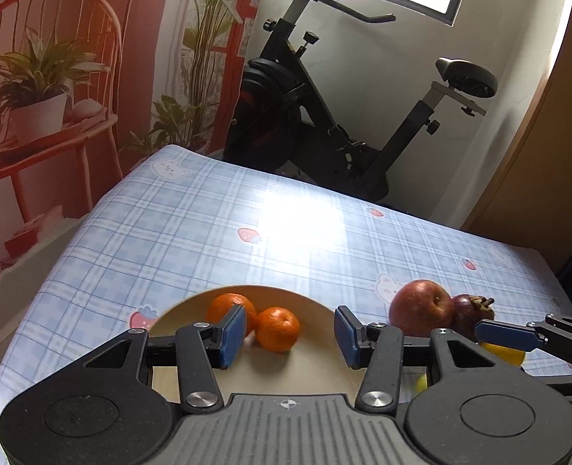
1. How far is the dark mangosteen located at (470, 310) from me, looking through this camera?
262 millimetres
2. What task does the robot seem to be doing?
It seems to be moving fruit into or out of a bowl on the table.
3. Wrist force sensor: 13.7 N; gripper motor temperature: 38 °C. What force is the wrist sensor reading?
The wrist force sensor reads 13.7 N.
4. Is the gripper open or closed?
The gripper is open, with a wide gap between its fingers.
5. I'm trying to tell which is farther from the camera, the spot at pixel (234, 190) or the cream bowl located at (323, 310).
the spot at pixel (234, 190)
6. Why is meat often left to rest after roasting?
Resting lets the juices settle back through the meat, so less runs out when it is cut.
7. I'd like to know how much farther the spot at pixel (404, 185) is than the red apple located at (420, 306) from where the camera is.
1041 millimetres
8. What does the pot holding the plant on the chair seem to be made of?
It looks like ceramic or plastic.
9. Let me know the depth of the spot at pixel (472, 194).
777 millimetres
